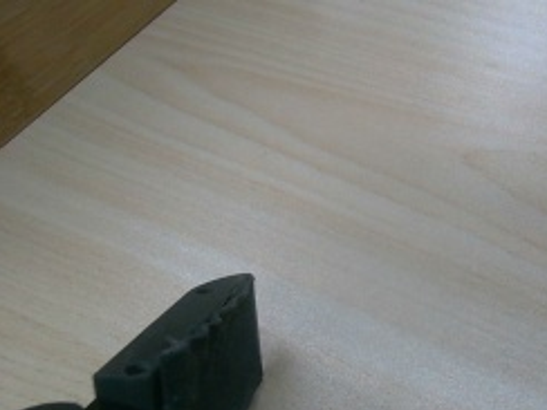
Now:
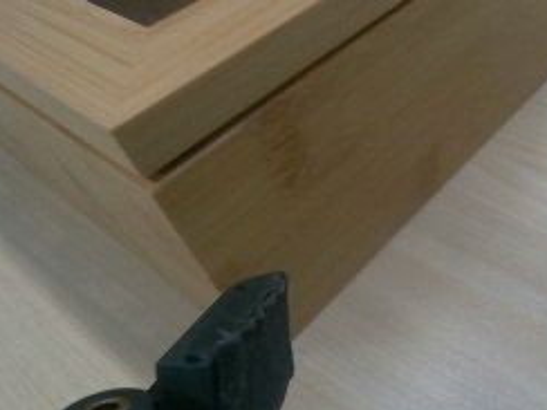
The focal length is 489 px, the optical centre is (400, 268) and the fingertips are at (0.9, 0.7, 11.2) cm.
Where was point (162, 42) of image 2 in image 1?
out of view
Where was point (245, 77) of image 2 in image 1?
out of view
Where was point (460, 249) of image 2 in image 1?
[59, 181]
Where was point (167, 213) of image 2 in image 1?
out of view
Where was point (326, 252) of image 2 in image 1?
out of view
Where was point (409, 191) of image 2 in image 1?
out of view
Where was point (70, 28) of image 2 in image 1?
out of view
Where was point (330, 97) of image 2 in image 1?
out of view
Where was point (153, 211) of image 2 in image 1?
out of view
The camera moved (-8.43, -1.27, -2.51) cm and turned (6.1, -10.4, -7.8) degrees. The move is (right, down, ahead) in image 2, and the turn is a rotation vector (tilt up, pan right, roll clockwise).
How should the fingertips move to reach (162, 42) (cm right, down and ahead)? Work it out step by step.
Same point in image 1: out of view, so can't triangulate
Depth by eye ≈ 9.4 cm
Right of the camera = (x - centre x) × depth / focal length = (162 - 400) × 9.4 / 489 = -4.6 cm
Down from the camera = (y - centre y) × depth / focal length = (42 - 268) × 9.4 / 489 = -4.3 cm
Offset = (right, down, depth) - fingertips = (-4.6, -4.3, 9.4) - (0.9, 0.7, 11.2) = (-5.5, -5.0, -1.8) cm
Between the fingers? no
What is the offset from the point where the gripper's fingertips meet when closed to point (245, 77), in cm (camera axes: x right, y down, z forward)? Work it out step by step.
Same point in image 1: out of view, so can't triangulate
Depth by eye ≈ 9.5 cm
Right of the camera = (x - centre x) × depth / focal length = (245 - 400) × 9.5 / 489 = -3.0 cm
Down from the camera = (y - centre y) × depth / focal length = (77 - 268) × 9.5 / 489 = -3.7 cm
Offset = (right, down, depth) - fingertips = (-3.0, -3.7, 9.5) - (0.9, 0.7, 11.2) = (-3.9, -4.4, -1.7) cm
Between the fingers? no
